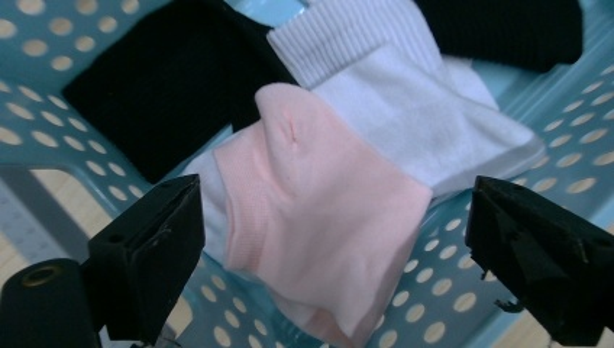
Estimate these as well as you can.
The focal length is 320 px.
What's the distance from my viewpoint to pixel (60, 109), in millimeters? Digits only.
153
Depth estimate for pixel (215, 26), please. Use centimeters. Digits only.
16.8
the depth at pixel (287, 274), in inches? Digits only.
5.7
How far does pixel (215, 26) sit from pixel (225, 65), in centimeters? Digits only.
2.1
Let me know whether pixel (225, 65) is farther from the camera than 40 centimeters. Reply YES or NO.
NO
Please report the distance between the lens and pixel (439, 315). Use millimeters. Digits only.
115
